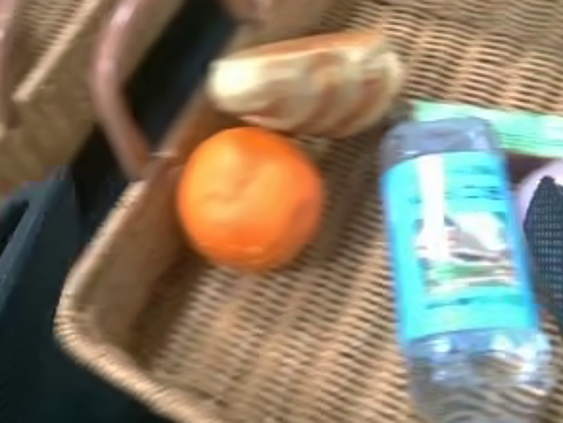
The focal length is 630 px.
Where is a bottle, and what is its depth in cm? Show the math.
Pixel: (475, 343)
Edge pixels: (398, 331), (533, 299)
Span in the image = sqrt((533 - 398)^2 + (331 - 299)^2) = 139 px
Actual span: about 5.8 cm
Depth = focal length * actual span / span in the image = 630 * 5.8 / 139 = 26.3 cm
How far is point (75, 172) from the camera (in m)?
0.403
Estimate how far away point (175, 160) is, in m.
0.314
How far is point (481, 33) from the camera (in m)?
0.390
